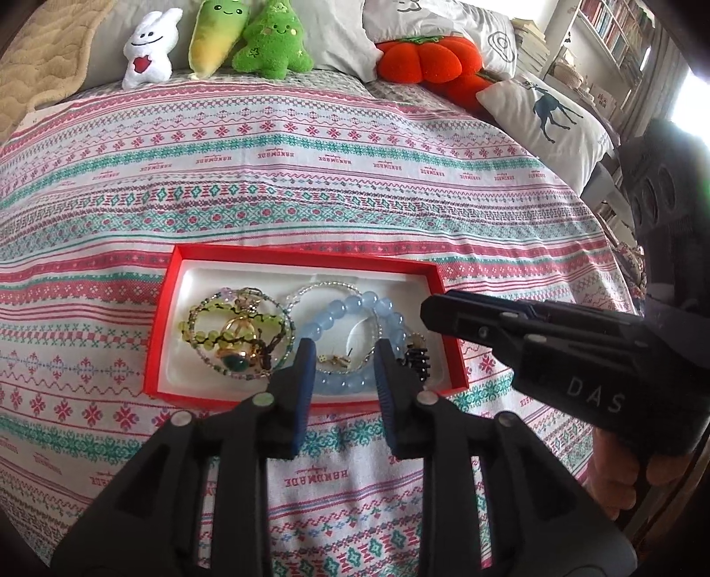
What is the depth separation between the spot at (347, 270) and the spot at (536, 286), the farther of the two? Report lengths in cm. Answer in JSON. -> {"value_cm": 11.0}
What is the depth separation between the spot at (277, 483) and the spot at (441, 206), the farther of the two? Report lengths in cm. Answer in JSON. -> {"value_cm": 19.2}
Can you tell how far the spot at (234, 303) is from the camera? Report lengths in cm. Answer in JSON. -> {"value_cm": 14.8}
